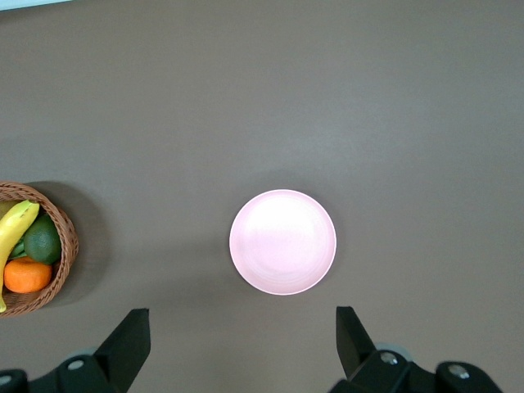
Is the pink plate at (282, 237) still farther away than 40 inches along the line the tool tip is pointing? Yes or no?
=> no
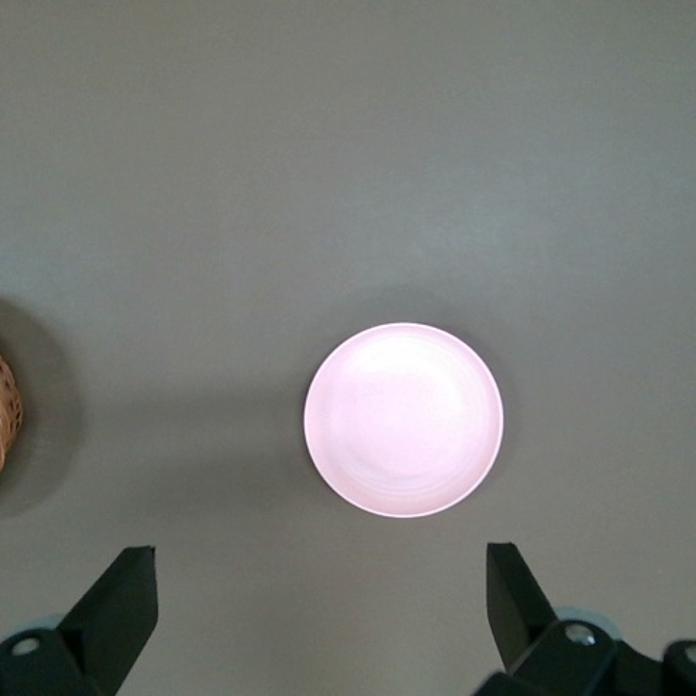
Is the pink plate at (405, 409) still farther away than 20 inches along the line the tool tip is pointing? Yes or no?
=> no
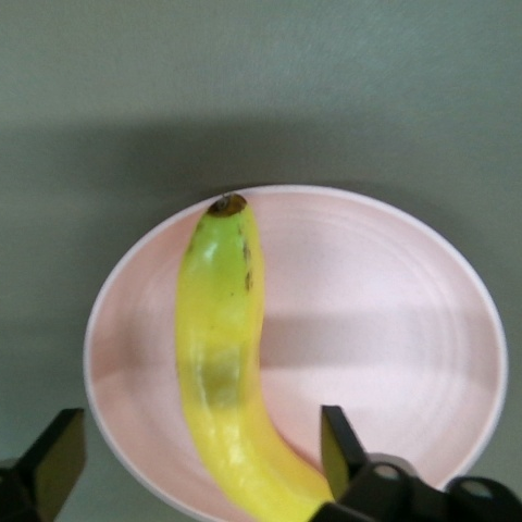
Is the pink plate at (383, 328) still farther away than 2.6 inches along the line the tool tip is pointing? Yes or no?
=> no
